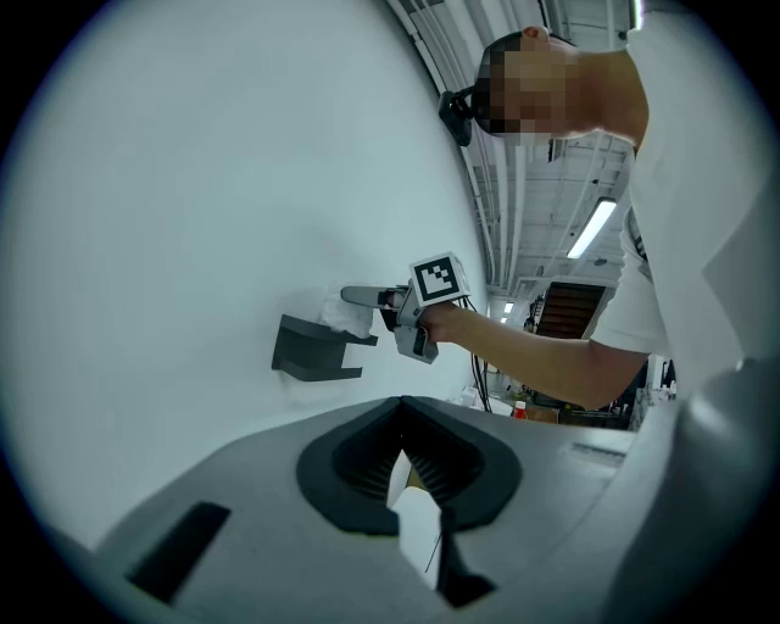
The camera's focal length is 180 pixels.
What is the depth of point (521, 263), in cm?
309.3
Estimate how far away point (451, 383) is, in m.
1.499
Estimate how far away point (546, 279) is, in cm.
287.5
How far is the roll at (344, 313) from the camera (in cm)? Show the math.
Actual span ≈ 8.8 cm
Endpoints: (323, 306), (372, 322)
Span in the image = √((372 - 323)² + (322 - 306)²) = 52 px
Distance = focal length · actual span / span in the image = 180 · 8.8 / 52 = 30.5 cm
